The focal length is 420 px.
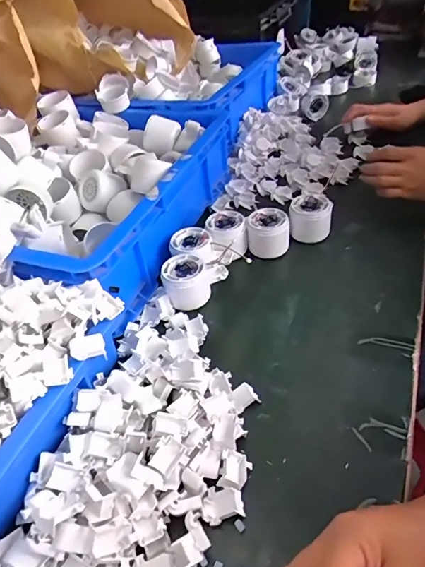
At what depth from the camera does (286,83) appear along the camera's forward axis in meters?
1.055

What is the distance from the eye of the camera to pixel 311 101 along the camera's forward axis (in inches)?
36.49

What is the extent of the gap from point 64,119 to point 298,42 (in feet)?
2.803

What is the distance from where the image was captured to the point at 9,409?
1.143ft

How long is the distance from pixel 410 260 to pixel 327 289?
0.404 feet

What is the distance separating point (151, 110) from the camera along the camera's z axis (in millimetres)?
746

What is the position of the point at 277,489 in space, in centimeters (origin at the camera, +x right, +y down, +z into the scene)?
(5.6, 18.0, 35.8)

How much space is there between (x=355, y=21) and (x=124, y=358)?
143.8 cm

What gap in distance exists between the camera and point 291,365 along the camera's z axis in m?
0.452

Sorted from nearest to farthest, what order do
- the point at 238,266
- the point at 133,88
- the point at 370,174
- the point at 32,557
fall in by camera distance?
the point at 32,557 → the point at 238,266 → the point at 370,174 → the point at 133,88

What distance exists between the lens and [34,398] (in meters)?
0.351

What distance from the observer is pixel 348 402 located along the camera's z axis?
0.410 meters

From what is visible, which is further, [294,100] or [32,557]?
[294,100]

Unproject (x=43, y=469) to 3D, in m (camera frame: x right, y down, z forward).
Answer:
(-0.146, 0.161, 0.360)

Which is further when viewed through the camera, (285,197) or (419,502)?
(285,197)

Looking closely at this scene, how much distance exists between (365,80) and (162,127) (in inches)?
29.09

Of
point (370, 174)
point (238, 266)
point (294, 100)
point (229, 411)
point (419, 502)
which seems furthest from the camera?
point (294, 100)

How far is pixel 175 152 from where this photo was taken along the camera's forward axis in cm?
66.3

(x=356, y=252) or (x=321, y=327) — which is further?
(x=356, y=252)

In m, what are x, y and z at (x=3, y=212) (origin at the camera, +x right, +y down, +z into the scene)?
(-0.234, -0.079, 0.478)

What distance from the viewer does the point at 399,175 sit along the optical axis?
638mm

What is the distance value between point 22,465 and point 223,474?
0.571ft

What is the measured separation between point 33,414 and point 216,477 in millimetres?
165
